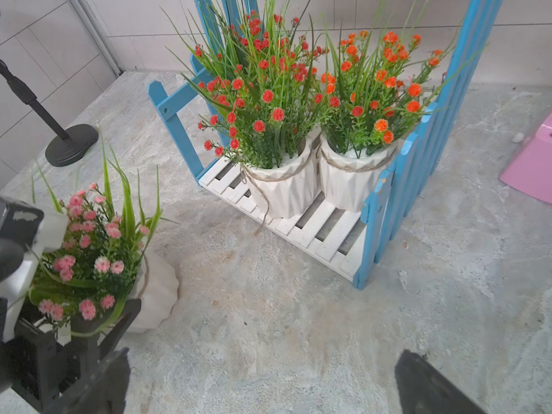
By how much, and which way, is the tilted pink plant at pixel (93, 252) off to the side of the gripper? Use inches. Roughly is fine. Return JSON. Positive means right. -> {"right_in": -7}
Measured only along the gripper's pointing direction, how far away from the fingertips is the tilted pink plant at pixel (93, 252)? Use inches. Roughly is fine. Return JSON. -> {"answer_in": 6}
